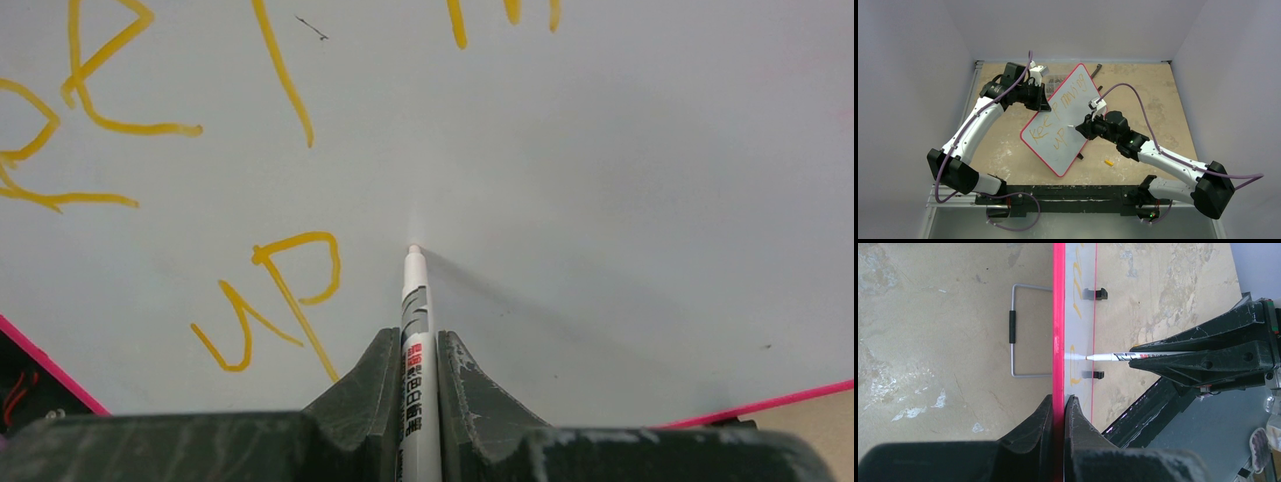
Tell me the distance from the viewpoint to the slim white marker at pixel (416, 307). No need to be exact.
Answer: 0.15 m.
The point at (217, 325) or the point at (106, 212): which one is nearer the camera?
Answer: The point at (106, 212).
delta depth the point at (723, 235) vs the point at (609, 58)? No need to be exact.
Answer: 0.03 m.
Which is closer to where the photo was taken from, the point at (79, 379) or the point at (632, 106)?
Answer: The point at (632, 106).
